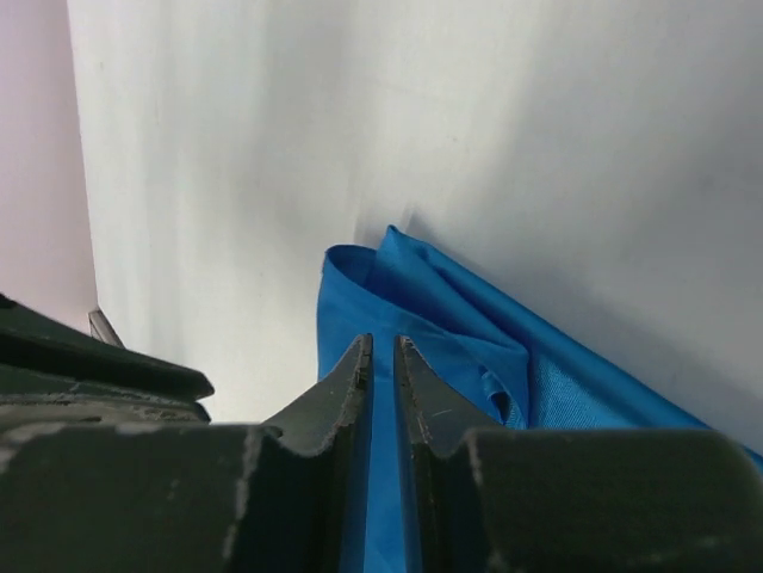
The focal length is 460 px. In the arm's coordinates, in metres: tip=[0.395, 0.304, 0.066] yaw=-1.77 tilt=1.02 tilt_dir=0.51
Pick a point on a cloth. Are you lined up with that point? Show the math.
Cloth: at (483, 343)
Going straight down, the gripper lands at: (462, 313)
Offset right in the picture ≈ 0.013 m
Offset up in the picture ≈ -0.009 m
Picture right, in the arm's axes = (cos(yaw), sin(yaw)) = (cos(-1.77), sin(-1.77)) = (-0.198, -0.980)
Picture up, in the arm's axes = (-sin(yaw), cos(yaw)) = (0.980, -0.198)
Move = offset right * picture right + offset up * picture up = 0.013 * (-0.198, -0.980) + (-0.009) * (0.980, -0.198) = (-0.011, -0.011) m
Target = tip + move = (0.395, 0.304) + (-0.011, -0.011) = (0.384, 0.293) m
Length of the move = sqrt((-0.011)^2 + (-0.011)^2) = 0.016 m
Lined up (within 0.02 m)? 0.016 < 0.02, so yes
